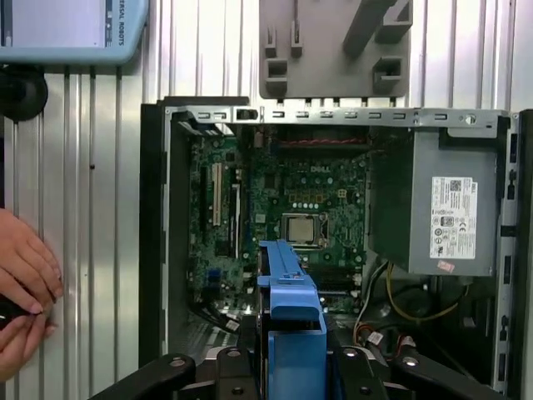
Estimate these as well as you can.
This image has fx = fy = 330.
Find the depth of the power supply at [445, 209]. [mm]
314
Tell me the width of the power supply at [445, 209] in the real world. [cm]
16.6
